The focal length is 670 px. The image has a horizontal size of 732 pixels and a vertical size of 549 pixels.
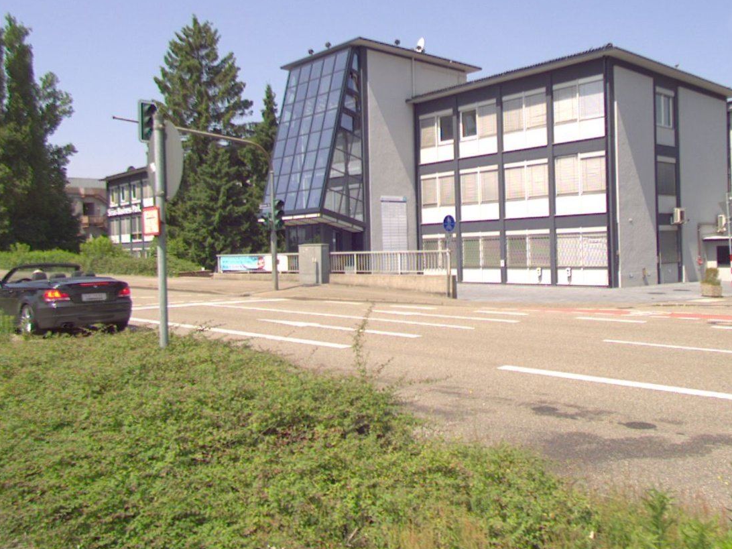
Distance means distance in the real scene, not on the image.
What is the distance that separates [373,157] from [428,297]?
16.1 metres

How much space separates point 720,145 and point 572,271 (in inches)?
562

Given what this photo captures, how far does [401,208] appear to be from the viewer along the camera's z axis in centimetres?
3955

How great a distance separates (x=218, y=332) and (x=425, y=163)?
2811 centimetres

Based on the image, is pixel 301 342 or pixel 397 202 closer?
pixel 301 342

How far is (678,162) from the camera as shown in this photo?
34444 millimetres

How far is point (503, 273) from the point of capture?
3550 centimetres

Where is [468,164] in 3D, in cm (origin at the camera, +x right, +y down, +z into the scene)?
(579, -601, 3693)

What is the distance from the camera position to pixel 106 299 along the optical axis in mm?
12825

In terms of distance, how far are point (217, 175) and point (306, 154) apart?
18.9 feet

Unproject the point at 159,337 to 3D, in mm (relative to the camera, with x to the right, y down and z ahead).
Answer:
(-3834, 1135, 13008)

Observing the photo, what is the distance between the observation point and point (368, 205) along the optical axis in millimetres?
37993

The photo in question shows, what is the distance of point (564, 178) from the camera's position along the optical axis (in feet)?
106

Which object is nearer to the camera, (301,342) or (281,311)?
(301,342)

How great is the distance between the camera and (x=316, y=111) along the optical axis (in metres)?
38.9

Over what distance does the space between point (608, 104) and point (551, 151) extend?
3.73 m

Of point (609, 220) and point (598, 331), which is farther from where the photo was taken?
point (609, 220)

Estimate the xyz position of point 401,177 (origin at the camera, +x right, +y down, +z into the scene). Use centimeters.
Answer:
(216, -563, 3961)

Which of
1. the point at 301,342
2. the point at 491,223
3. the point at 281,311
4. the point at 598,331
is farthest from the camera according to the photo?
the point at 491,223

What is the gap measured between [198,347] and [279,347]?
52.4 inches

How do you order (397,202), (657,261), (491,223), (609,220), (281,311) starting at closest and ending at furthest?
(281,311)
(609,220)
(657,261)
(491,223)
(397,202)

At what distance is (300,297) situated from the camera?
23.5 meters

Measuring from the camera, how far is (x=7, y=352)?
9.23m
